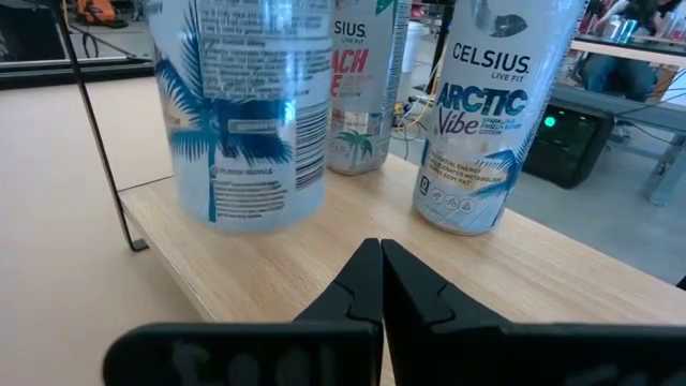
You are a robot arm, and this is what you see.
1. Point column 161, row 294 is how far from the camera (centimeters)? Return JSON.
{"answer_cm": 20.9}
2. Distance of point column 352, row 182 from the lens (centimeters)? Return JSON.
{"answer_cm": 25.3}
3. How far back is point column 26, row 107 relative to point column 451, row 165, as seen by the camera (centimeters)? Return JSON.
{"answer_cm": 23.8}
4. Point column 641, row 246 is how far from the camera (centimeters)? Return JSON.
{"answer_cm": 168.8}
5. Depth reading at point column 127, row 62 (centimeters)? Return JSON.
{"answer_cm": 59.3}
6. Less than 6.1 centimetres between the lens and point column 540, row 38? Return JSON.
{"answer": false}
